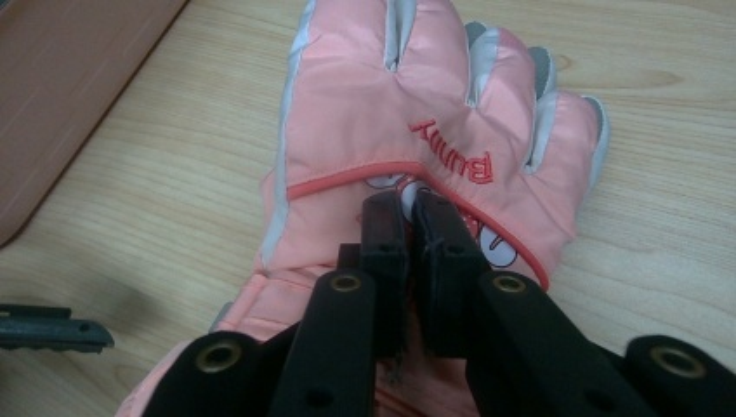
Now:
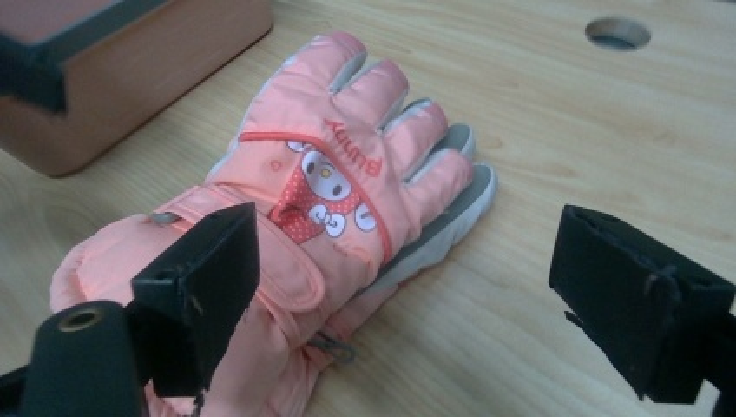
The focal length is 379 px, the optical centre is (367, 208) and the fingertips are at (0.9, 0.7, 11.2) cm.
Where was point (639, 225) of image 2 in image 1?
out of view
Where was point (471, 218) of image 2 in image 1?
[593, 176]
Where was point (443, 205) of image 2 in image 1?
[586, 179]
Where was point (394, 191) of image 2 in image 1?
[525, 190]
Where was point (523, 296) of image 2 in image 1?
[677, 257]
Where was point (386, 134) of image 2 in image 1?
[479, 104]
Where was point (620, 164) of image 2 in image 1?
[731, 49]
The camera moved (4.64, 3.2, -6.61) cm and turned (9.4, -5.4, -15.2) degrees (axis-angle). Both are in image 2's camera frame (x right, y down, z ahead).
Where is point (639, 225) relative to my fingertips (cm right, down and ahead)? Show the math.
Same point in image 1: out of view, so can't triangulate
Estimated depth ≈ 21.8 cm
Right of the camera ≈ 15.8 cm
Down from the camera ≈ 1.0 cm
From the fingertips = (right, down, depth) − fingertips = (15.8, 1.0, 21.8) − (0.9, 0.7, 11.2) = (14.9, 0.3, 10.6) cm
Between the fingers? no
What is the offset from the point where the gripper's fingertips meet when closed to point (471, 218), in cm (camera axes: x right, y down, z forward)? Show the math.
Same point in image 1: (593, 176)
Lens distortion: small
Without the rotation = (593, 176) rotated by (-9.4, 5.4, 15.2) degrees = (640, 308)
Disparity in x = 640 − 471 = 169 px
Pixels from centre = 640 − 367 = 273 px
Depth = (focal length × move right − pixels from centre × move ahead) ÷ disparity = (379 × 4.64 − 273 × (-6.61)) ÷ 169 = (1758.56 − (-1804.53)) ÷ 169 = 3563.09 ÷ 169 = 21.1 cm
Right of the camera = (x − centre x) × depth ÷ focal length = (471 − 367) × 21.1 ÷ 379 = 5.8 cm
Down from the camera = (y − centre y) × depth ÷ focal length = (218 − 208) × 21.1 ÷ 379 = 0.6 cm
From the fingertips = (right, down, depth) − fingertips = (5.8, 0.6, 21.1) − (0.9, 0.7, 11.2) = (4.9, -0.1, 9.9) cm
Between the fingers? no
